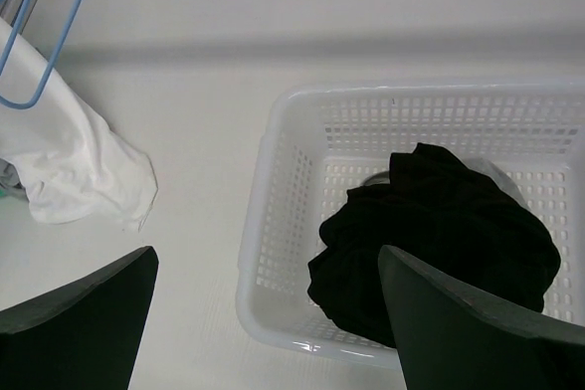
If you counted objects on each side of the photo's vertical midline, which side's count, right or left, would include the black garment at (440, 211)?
right
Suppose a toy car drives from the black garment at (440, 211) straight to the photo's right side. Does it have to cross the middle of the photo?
no
